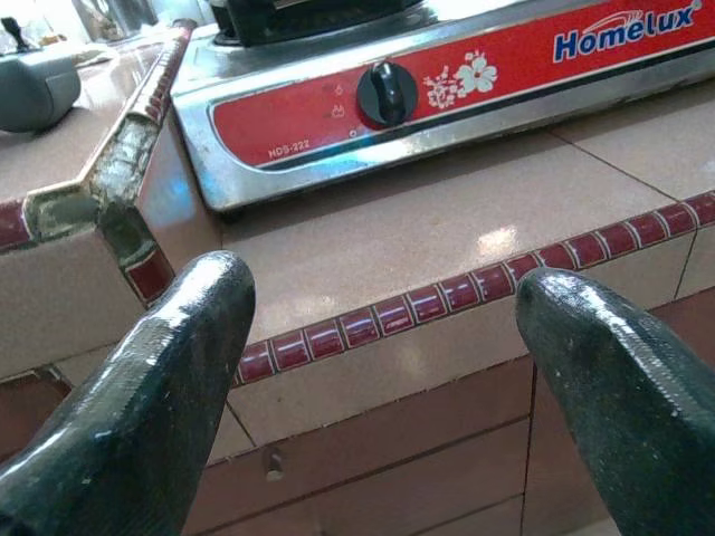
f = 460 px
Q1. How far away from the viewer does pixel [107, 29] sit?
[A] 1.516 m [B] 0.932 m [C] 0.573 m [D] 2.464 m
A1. [C] 0.573 m

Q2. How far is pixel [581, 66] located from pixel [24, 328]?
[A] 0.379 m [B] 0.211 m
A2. [A] 0.379 m

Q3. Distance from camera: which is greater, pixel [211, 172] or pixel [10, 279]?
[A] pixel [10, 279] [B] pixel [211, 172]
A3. [B] pixel [211, 172]

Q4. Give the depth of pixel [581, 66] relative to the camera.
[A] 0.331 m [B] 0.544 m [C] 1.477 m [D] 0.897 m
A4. [A] 0.331 m

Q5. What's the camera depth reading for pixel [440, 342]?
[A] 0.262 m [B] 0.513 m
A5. [A] 0.262 m

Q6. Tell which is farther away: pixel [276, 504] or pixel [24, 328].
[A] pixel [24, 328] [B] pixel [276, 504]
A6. [B] pixel [276, 504]

